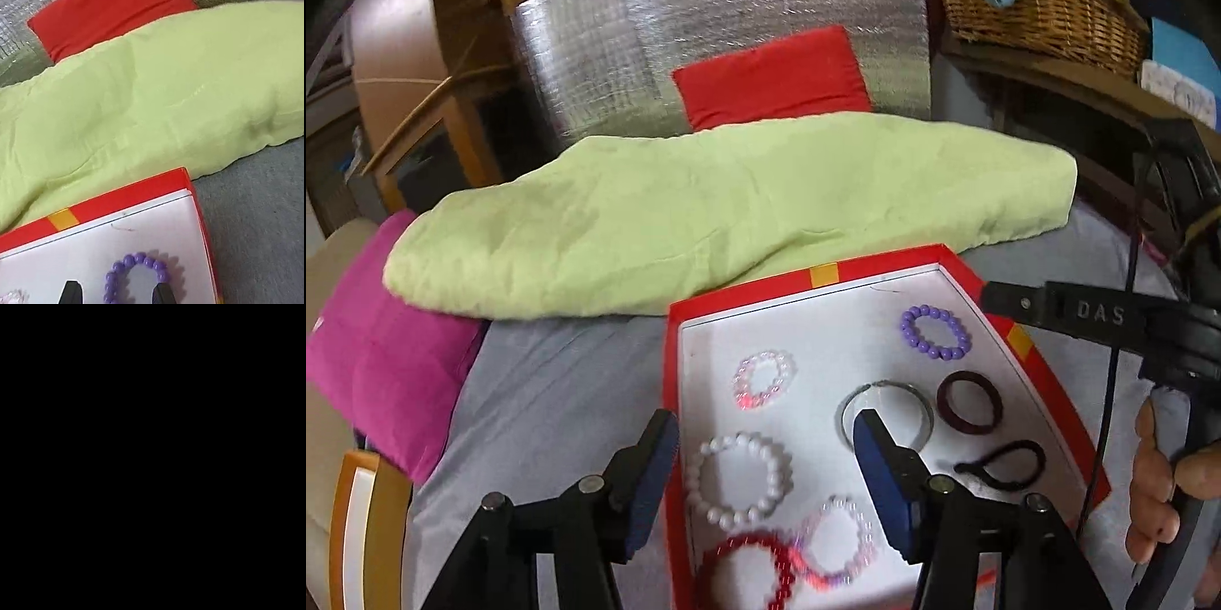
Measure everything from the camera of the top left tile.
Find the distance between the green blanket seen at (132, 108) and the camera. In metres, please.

0.29

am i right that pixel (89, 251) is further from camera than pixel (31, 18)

No.

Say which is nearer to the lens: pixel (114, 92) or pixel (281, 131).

pixel (281, 131)

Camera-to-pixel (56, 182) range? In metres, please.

0.27

